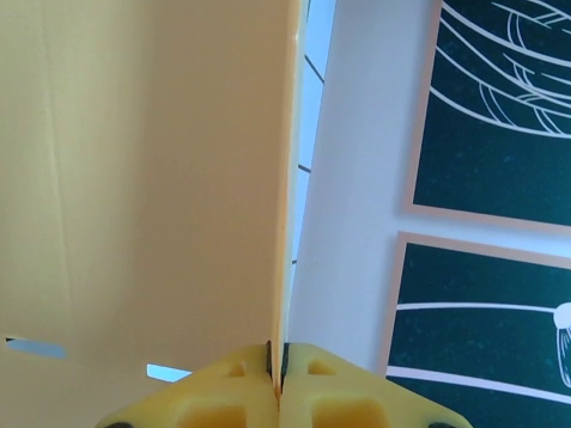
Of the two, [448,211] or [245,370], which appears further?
[448,211]

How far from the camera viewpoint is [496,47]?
0.513m

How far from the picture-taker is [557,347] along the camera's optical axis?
49.1cm

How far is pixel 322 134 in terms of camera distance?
553 millimetres

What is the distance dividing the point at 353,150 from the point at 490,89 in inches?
6.26

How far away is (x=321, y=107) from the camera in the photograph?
1.820 feet

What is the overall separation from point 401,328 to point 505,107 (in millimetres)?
264

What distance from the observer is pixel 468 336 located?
0.512 metres

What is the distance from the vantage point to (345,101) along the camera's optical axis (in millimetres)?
549

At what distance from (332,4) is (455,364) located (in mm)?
408

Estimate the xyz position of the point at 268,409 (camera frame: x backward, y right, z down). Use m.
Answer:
(-0.067, -0.002, 0.028)

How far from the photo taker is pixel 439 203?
52.3 centimetres

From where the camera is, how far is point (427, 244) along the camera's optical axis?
525mm

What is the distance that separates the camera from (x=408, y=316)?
52.8cm

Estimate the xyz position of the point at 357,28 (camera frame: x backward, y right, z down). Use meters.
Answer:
(-0.548, 0.084, -0.217)

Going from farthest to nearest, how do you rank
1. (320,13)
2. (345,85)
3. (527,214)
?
1. (345,85)
2. (527,214)
3. (320,13)

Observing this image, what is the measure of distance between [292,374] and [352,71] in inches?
20.24

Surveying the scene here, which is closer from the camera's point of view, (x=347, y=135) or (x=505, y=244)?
(x=505, y=244)

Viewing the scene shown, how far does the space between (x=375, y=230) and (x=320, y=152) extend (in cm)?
11.0

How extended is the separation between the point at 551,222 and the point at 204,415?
0.511 meters

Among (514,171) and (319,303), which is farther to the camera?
(319,303)

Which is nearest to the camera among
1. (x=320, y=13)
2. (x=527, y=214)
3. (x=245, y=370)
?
(x=245, y=370)

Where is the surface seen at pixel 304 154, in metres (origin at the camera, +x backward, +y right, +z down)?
(-0.494, 0.020, -0.062)
